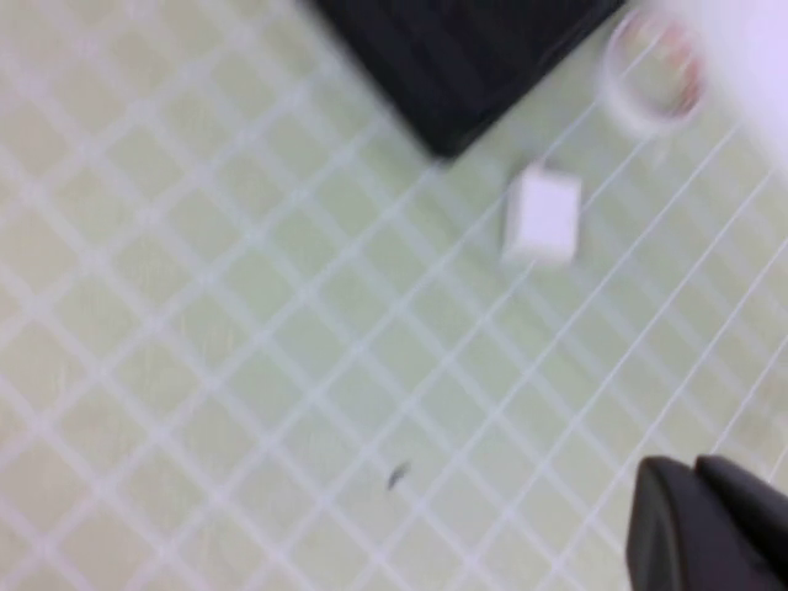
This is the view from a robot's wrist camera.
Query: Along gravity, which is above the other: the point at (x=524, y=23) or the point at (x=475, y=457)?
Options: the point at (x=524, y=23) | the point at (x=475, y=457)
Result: the point at (x=524, y=23)
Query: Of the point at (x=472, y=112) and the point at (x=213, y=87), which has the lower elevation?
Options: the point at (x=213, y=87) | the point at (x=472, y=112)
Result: the point at (x=213, y=87)
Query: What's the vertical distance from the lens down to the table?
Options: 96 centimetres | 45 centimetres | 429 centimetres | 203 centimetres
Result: 45 centimetres
